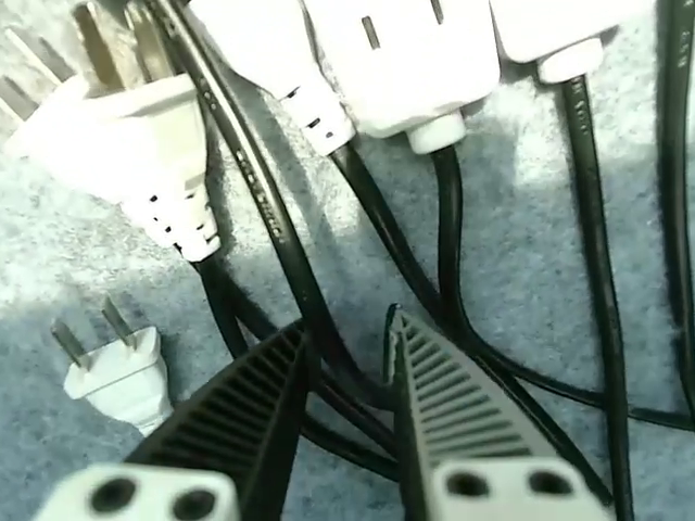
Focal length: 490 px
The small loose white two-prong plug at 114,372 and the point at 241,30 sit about 9 centimetres from each other.
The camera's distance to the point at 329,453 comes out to 15 centimetres.
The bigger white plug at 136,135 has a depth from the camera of 10 centimetres.
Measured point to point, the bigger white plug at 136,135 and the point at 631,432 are 15 centimetres apart.
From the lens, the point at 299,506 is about 16 centimetres away.
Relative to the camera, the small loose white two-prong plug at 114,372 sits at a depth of 13 centimetres.
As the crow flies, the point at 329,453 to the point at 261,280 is 6 centimetres.
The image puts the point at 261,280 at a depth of 13 centimetres.
